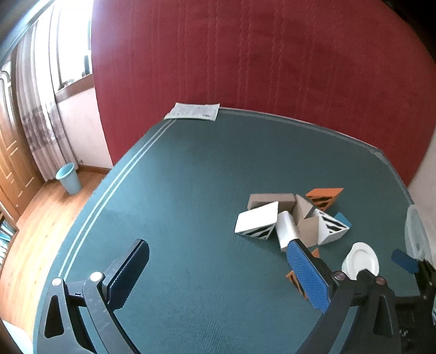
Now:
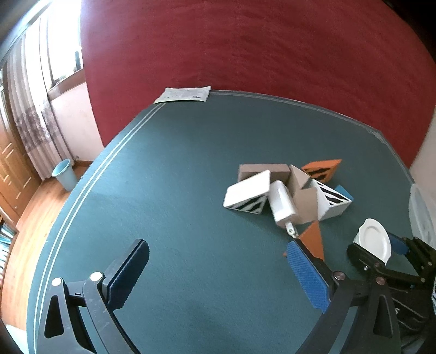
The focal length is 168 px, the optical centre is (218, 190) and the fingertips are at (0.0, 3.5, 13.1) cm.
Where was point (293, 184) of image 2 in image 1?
[298, 213]
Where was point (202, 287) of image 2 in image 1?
[210, 301]
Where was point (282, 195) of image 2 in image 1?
[288, 223]
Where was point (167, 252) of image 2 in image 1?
[177, 269]
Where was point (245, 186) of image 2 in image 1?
[255, 214]
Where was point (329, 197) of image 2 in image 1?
[329, 226]
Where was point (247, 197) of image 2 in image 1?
[256, 225]
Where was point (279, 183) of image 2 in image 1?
[286, 212]
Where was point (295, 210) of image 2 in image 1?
[298, 236]
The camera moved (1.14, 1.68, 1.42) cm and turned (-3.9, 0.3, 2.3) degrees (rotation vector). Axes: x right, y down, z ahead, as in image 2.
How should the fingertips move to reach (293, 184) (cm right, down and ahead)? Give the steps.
Same point in image 1: (298, 213)
Lens distortion: too large to triangulate
Estimated depth ≈ 17.9 cm
Right of the camera ≈ 8.7 cm
Down from the camera ≈ -0.7 cm
Offset = (right, down, depth) - fingertips = (8.7, -0.7, 17.9) - (0.0, 3.5, 13.1) = (8.7, -4.2, 4.8) cm
Between the fingers? no
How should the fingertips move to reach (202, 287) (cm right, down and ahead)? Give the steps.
Same point in image 1: (210, 301)
Lens distortion: too large to triangulate
Estimated depth ≈ 13.0 cm
Right of the camera ≈ -1.4 cm
Down from the camera ≈ 8.5 cm
Offset = (right, down, depth) - fingertips = (-1.4, 8.5, 13.0) - (0.0, 3.5, 13.1) = (-1.4, 5.0, -0.1) cm
Between the fingers? no
